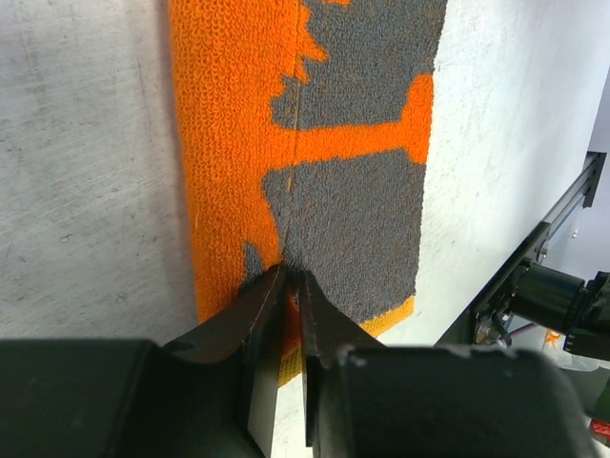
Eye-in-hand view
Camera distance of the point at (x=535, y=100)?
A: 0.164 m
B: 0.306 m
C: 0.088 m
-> B: 0.306 m
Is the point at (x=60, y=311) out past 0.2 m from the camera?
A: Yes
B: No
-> B: No
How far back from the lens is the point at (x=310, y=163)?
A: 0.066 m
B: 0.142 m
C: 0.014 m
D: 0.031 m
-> B: 0.142 m
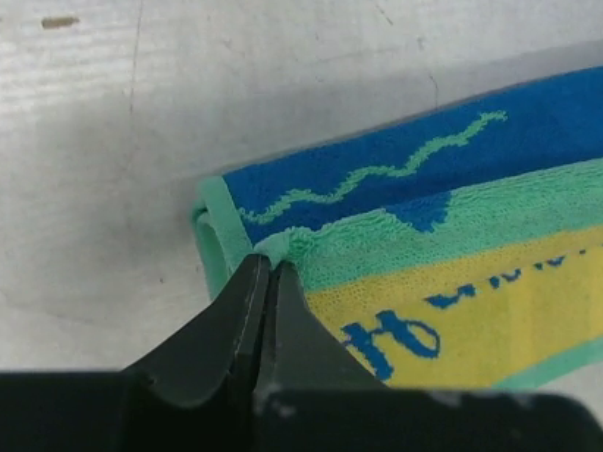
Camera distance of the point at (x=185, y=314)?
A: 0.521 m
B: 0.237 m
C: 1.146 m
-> B: 0.237 m
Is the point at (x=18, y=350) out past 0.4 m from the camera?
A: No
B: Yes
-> A: No
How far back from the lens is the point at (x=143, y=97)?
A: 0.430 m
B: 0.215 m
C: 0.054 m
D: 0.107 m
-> B: 0.215 m
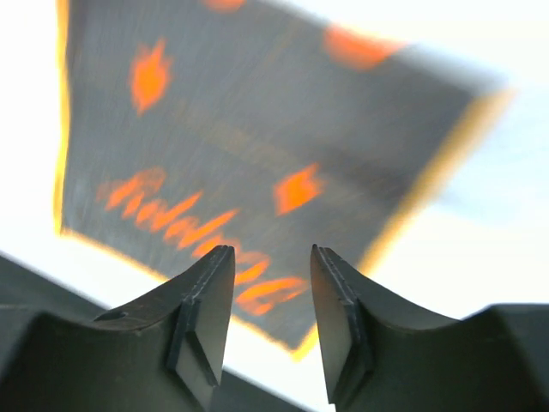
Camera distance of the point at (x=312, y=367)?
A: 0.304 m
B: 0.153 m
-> A: 0.304 m
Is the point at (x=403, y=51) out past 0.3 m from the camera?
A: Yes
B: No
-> B: No
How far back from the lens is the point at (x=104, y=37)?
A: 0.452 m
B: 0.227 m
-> B: 0.227 m
